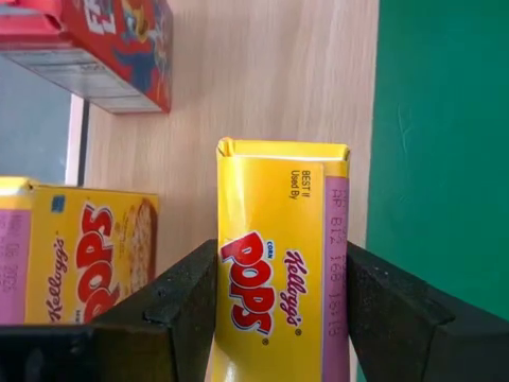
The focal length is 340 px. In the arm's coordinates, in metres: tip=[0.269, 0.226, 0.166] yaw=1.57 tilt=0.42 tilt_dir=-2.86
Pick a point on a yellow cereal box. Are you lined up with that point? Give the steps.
Yellow cereal box: at (282, 178)
Going straight down, the gripper lands at: (278, 254)
Gap right in the image ≈ 0.002 m
Gap up in the image ≈ 0.021 m
Image right, in the arm's axes = (cos(yaw), sin(yaw)) = (cos(1.57), sin(1.57)) = (0.001, 1.000)
Image up, in the arm's axes = (-sin(yaw), cos(yaw)) = (-1.000, 0.001)
Move = gap right × image right + gap up × image up = 0.002 × (0.001, 1.000) + 0.021 × (-1.000, 0.001) = (-0.021, 0.002) m
Target = tip + move = (0.269, 0.226) + (-0.021, 0.002) = (0.248, 0.228) m
Length of the move = √((-0.021)² + 0.002²) = 0.021 m
Lined up (within 0.02 m)? 0.021 ≥ 0.02, so no
